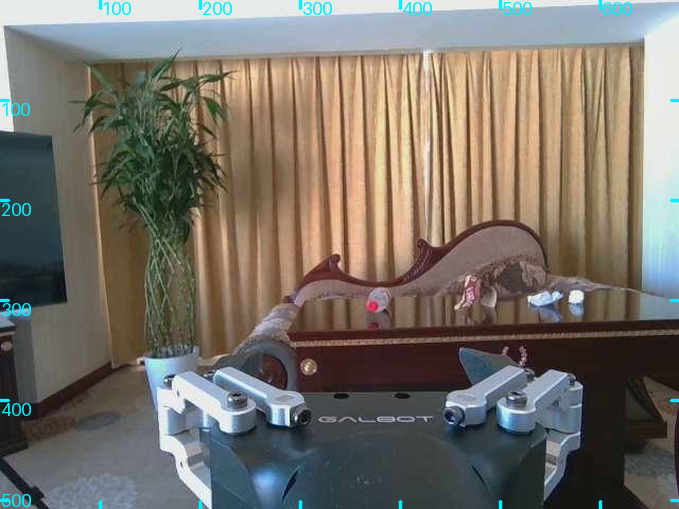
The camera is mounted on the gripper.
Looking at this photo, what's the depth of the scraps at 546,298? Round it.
About 1.3 m
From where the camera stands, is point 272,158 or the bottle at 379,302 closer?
The bottle at 379,302
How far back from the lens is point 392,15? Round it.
About 2.4 m
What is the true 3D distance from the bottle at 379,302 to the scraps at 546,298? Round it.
About 0.5 m
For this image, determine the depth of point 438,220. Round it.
About 3.2 m
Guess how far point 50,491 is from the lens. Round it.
About 1.8 m
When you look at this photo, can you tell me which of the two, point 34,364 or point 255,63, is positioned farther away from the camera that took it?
Point 255,63
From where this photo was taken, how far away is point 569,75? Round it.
About 3.1 m
